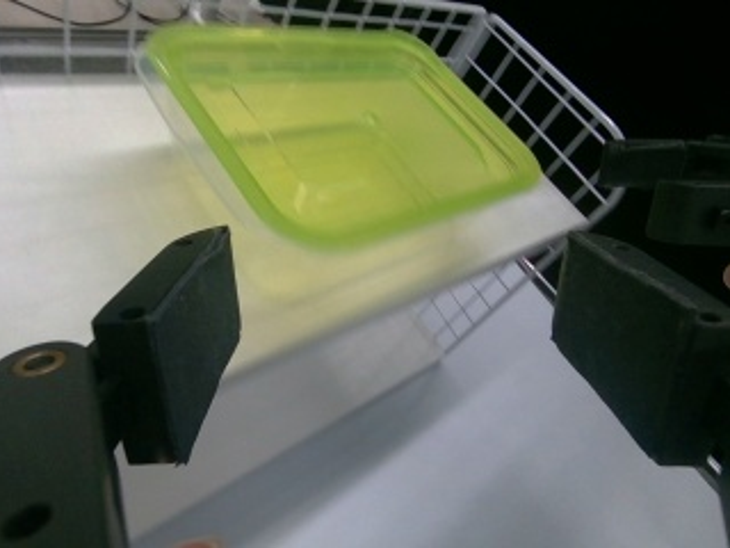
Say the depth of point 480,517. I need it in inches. Approximately 15.4 inches.
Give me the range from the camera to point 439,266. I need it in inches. Approximately 9.3 inches.
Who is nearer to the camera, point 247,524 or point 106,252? Point 106,252.
